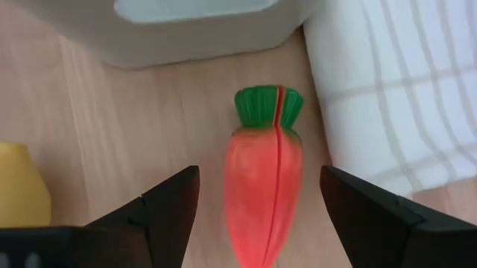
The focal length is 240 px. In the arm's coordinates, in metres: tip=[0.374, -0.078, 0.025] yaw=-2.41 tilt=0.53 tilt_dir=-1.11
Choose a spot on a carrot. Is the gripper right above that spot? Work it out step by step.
Carrot: at (264, 187)
Where the gripper would land: (262, 178)
Error right in the image ≈ -0.001 m
Error up in the image ≈ -0.004 m
Image right, in the arm's axes = (cos(yaw), sin(yaw)) = (cos(-2.41), sin(-2.41)) = (-0.744, -0.668)
Image up, in the arm's axes = (-sin(yaw), cos(yaw)) = (0.668, -0.744)
Move = error right · image right + error up · image up = -0.001 · (-0.744, -0.668) + (-0.004) · (0.668, -0.744) = (-0.002, 0.004) m
New position = tip + move = (0.374, -0.078) + (-0.002, 0.004) = (0.372, -0.074) m
Distance to move = √((-0.002)² + 0.004²) = 0.004 m
Lined up (within 0.02 m)? 0.004 < 0.02, so yes
